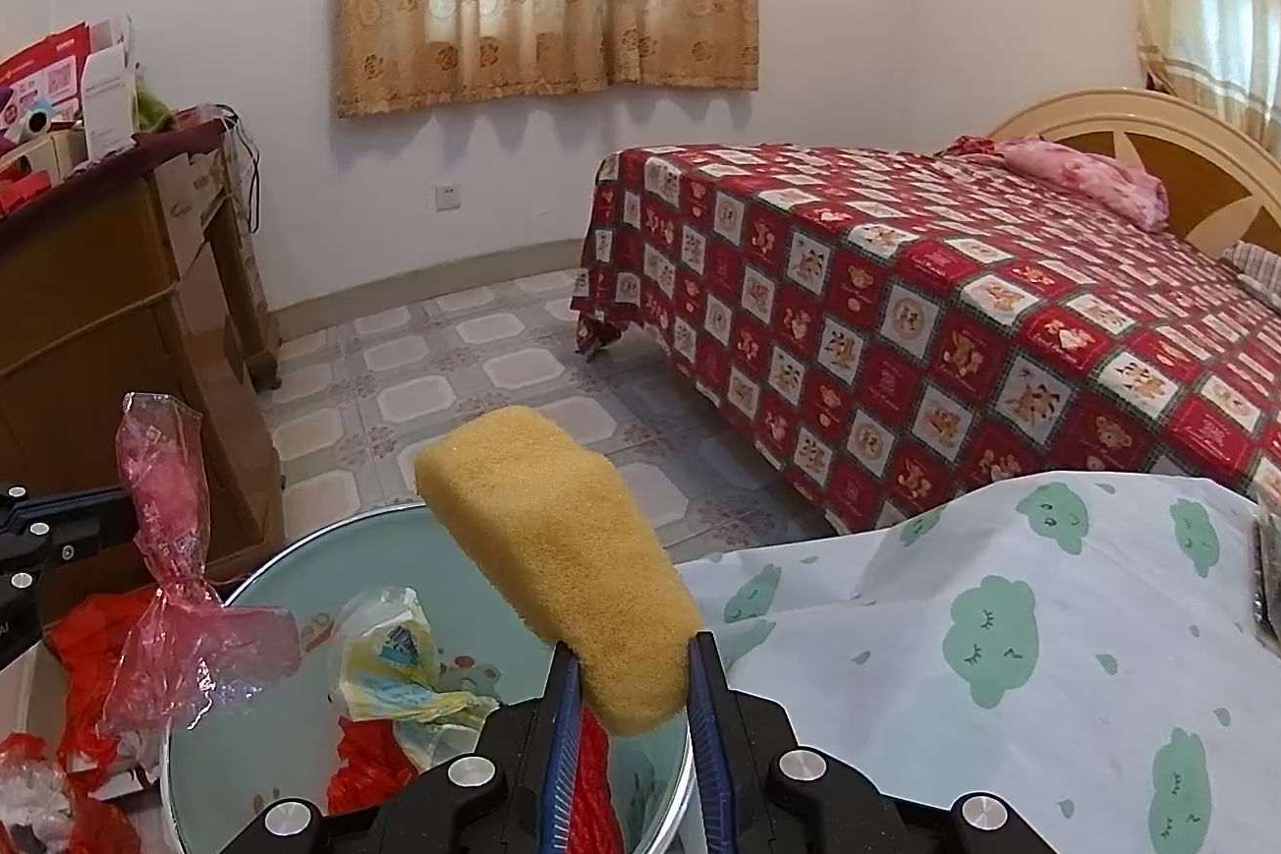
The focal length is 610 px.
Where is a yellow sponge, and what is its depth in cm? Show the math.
Location: (538, 509)
Edges: (516, 608), (638, 510)
Size in pixels = √((638 - 516)² + (608 - 510)²) = 156 px
Physical size ≈ 3.2 cm
Depth = focal length × physical size / size in pixels = 610 × 3.2 / 156 = 12.5 cm
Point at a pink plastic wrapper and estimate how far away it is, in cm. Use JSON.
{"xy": [194, 655], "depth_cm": 15.2}
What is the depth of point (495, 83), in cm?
154.3
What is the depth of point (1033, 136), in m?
1.73
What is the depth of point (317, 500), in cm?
118.1
